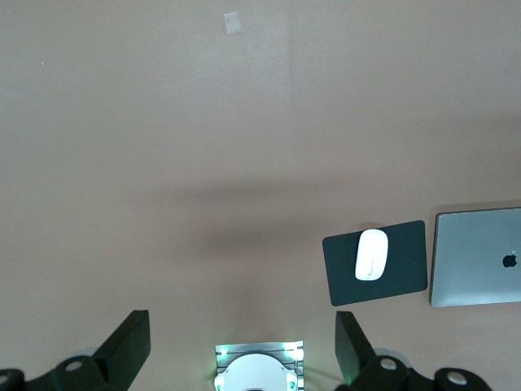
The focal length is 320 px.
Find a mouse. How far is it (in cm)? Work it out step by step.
Location: (373, 243)
Opposite edges: (357, 253), (386, 256)
Size in the image = sqrt((386 - 357)^2 + (256 - 253)^2) = 29 px
Real size ≈ 5.7 cm
Depth = focal length * real size / size in the image = 320 * 5.7 / 29 = 62.9 cm
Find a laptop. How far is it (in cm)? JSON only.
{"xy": [476, 258], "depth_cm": 63.6}
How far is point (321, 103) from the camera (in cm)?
55.5
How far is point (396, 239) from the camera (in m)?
0.627
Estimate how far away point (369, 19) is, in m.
0.519
